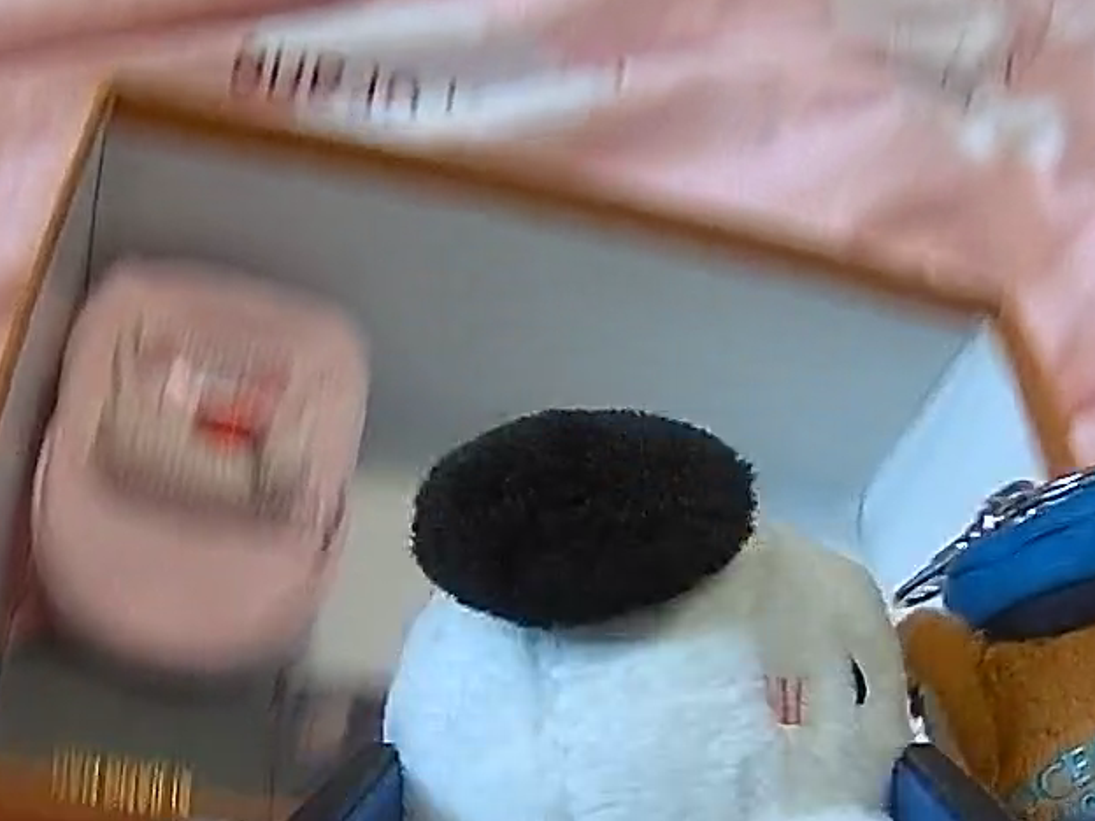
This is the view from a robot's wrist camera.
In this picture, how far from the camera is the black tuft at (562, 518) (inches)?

Roughly 5.3 in from the viewpoint.

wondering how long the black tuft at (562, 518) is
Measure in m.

Looks like 0.036 m.

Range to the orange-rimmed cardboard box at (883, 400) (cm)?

Close to 45.3 cm.

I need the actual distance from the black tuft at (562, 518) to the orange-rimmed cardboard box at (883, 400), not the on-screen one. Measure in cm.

33.1 cm or so.

